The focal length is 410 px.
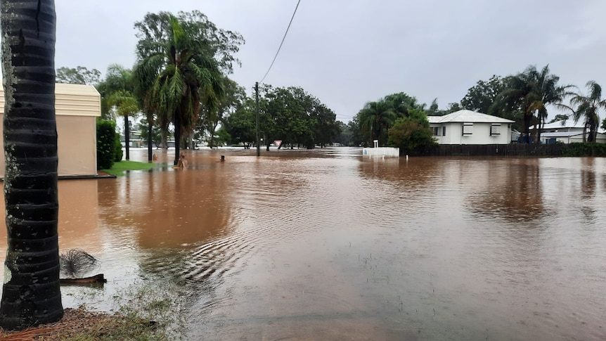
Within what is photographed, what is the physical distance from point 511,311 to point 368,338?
1649mm

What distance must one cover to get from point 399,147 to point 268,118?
22508 millimetres

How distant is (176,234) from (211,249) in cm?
124

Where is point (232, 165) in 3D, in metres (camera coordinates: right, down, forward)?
(-4.62, -0.32, 26.70)

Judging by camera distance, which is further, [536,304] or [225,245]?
[225,245]

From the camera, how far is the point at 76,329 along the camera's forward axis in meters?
3.35

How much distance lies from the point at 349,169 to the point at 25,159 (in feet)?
69.2

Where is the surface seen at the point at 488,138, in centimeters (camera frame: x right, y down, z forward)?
(2295, -392, 5059)

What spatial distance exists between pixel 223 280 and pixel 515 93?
51.5 metres

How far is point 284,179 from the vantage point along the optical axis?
17781 millimetres

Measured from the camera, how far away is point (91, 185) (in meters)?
14.5

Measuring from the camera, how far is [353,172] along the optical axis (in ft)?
71.2

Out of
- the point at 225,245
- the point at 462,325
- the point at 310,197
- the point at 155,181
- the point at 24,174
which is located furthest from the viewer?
the point at 155,181

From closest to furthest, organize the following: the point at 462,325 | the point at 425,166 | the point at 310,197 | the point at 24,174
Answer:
the point at 24,174 → the point at 462,325 → the point at 310,197 → the point at 425,166

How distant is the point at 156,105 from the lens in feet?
75.8

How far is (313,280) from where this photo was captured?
5102 millimetres

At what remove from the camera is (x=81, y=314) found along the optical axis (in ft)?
12.0

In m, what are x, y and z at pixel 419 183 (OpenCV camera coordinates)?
(4.60, 0.53, 16.16)

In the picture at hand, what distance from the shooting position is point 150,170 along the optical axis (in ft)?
71.5

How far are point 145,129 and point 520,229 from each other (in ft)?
244

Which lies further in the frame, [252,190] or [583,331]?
[252,190]

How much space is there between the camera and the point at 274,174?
20297 mm

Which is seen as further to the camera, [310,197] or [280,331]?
[310,197]
